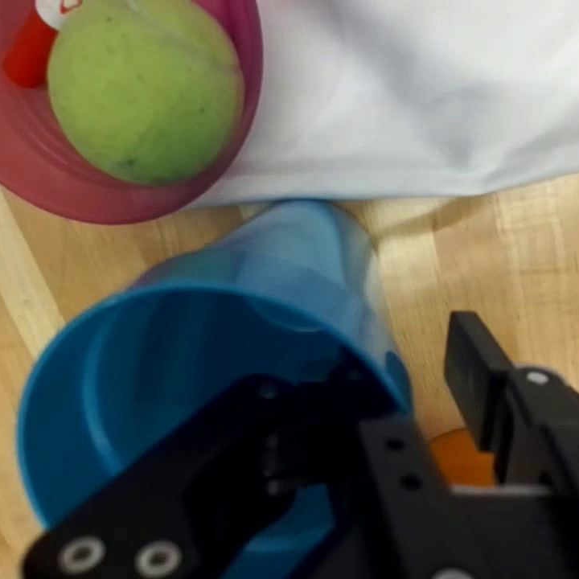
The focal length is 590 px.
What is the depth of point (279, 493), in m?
0.12
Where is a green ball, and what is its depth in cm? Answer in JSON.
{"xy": [144, 77], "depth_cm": 17.8}
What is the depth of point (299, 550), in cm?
15.3
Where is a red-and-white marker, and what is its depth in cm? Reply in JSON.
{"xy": [26, 59], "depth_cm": 22.1}
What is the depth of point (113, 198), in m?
0.22
